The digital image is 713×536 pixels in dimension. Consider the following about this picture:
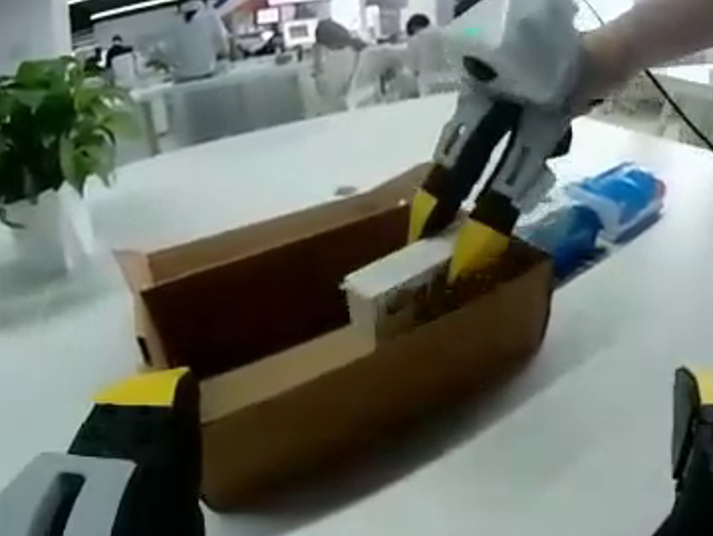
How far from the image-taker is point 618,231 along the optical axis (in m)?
0.42

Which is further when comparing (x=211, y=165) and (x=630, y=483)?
(x=211, y=165)

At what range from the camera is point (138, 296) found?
30.3 cm

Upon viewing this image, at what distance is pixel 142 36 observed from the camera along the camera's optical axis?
5.11 m

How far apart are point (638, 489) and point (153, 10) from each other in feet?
23.61

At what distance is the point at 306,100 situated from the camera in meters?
1.23

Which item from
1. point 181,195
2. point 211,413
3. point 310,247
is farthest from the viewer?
point 181,195

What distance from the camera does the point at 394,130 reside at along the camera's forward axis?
3.169 feet

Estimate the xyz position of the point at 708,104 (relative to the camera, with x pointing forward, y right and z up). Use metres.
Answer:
(1.499, 1.818, 0.794)

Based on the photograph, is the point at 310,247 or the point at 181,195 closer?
the point at 310,247

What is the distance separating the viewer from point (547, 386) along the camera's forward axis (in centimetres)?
29.2

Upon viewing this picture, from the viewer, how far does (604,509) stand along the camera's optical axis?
195 mm

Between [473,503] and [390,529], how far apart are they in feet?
0.17

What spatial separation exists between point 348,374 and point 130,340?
11.40 inches

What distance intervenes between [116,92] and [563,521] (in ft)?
2.45

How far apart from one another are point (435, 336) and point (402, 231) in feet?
0.54

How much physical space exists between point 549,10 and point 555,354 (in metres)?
0.26

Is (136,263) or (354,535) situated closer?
(354,535)

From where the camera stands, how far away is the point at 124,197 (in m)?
0.77

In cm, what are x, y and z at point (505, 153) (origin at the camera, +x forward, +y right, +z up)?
(24.9, 9.4, 7.2)

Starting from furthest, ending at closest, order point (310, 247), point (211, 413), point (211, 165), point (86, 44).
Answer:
point (86, 44), point (211, 165), point (310, 247), point (211, 413)

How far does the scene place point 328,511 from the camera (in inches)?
9.31

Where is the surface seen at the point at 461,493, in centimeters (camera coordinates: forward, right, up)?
(23.3, 5.8, -14.5)
